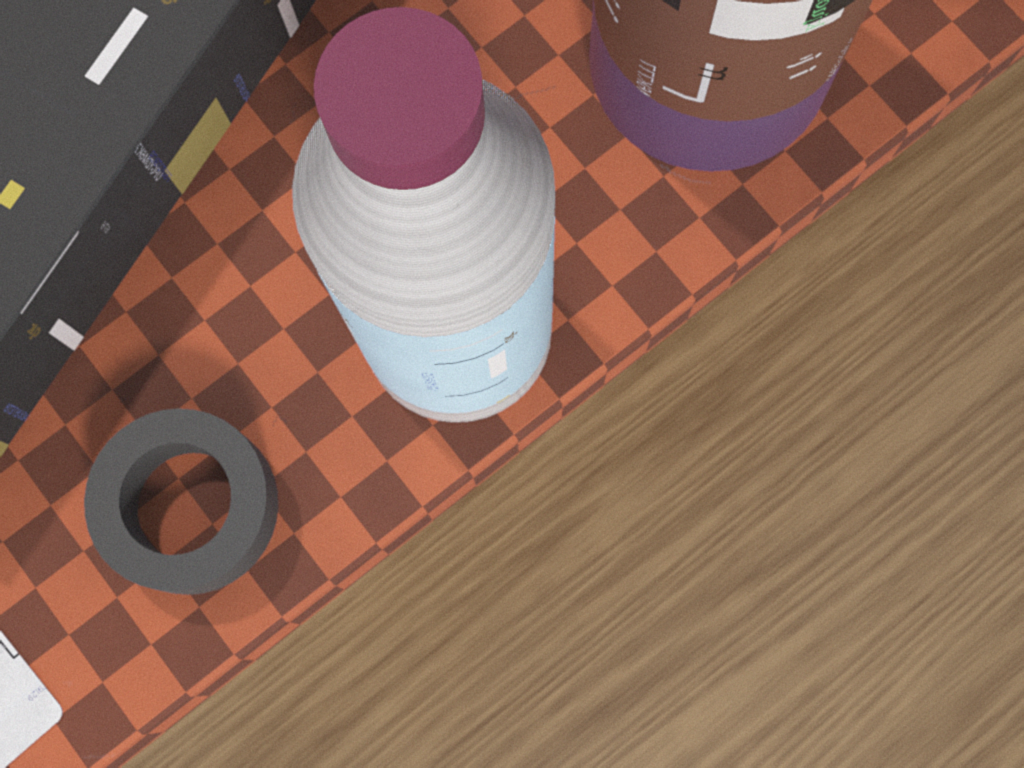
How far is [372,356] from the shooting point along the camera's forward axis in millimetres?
363

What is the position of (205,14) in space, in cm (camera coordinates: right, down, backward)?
(-8.7, -10.5, -39.7)

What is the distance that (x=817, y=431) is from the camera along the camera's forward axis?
1150 mm

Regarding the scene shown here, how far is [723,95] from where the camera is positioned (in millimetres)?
377

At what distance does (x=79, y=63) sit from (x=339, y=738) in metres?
0.80

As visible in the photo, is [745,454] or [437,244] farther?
[745,454]

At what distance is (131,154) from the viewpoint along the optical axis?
390mm

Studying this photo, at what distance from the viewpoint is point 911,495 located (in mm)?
1137

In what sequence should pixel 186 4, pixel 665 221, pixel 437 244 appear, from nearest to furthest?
1. pixel 437 244
2. pixel 186 4
3. pixel 665 221

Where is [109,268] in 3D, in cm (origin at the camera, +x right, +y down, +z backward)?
(-12.0, -3.4, -41.6)

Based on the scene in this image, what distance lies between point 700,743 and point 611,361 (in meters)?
0.75

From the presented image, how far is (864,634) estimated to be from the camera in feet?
3.66

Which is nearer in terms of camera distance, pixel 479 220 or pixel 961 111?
pixel 479 220

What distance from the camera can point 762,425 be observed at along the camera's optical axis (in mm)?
1152

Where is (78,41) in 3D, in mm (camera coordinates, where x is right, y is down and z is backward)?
(-123, -97, -396)

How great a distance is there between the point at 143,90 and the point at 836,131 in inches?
8.21

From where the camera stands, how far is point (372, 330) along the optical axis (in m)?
0.32

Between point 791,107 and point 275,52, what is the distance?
162mm

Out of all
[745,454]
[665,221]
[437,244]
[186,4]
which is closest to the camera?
[437,244]

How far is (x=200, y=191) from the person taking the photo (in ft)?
1.43

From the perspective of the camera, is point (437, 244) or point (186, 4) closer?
point (437, 244)

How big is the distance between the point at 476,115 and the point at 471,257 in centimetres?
4.2

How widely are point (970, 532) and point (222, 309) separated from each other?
33.52 inches
